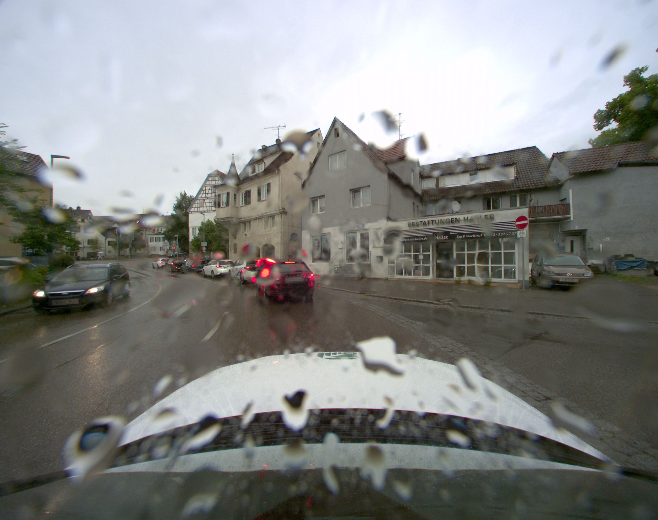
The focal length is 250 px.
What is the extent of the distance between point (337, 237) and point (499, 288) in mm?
10446

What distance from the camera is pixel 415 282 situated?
13660 mm

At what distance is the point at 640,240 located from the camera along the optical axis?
16.4 meters

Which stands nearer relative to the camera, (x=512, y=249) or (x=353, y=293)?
(x=353, y=293)

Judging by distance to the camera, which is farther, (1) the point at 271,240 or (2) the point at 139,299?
(1) the point at 271,240

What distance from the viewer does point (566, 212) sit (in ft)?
59.7

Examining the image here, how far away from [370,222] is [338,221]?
105 inches

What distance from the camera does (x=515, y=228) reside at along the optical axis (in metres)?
10.8

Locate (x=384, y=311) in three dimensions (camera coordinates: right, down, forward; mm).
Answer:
(1443, 1478, 6942)

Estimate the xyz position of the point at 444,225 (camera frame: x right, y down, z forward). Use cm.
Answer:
(623, -185, 1378)

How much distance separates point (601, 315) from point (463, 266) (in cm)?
661

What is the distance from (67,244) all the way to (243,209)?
13679 mm

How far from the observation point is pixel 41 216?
12.2m

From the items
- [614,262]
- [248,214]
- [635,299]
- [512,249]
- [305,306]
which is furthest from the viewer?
[248,214]

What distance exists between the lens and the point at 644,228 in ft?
53.5

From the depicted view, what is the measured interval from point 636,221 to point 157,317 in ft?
89.0

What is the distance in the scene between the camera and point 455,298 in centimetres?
849

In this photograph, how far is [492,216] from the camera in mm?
12419

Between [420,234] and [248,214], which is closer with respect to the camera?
[420,234]

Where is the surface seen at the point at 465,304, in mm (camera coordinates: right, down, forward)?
(4116, 1412, 7677)

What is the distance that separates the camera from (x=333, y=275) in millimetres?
16194

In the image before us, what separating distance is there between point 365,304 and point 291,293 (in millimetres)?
2486

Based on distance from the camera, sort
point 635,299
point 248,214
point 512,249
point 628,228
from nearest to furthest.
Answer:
point 635,299 < point 512,249 < point 628,228 < point 248,214
